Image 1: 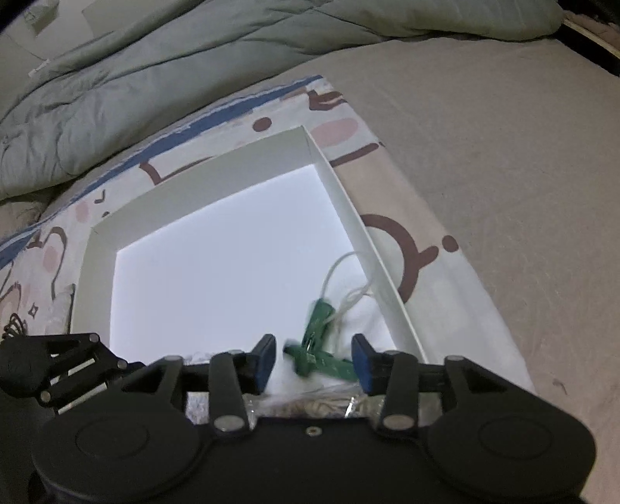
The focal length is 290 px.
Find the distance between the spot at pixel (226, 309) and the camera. Depth: 0.227 m.
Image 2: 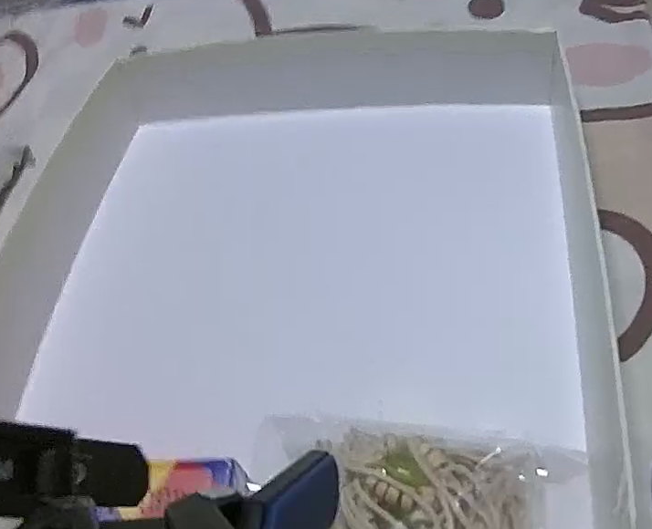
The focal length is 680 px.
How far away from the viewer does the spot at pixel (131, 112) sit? The camera is 0.419 m from the spot at pixel (131, 112).
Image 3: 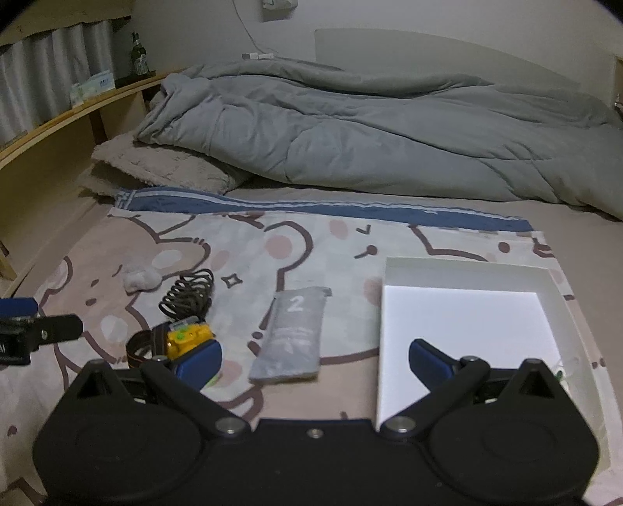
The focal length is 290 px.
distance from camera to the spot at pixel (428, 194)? About 0.612 m.
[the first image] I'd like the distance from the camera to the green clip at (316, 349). Somewhere near 0.179 m.
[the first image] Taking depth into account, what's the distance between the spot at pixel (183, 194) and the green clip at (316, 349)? Somewhere around 0.213 m.
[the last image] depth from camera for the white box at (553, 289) Its depth is about 0.326 m.
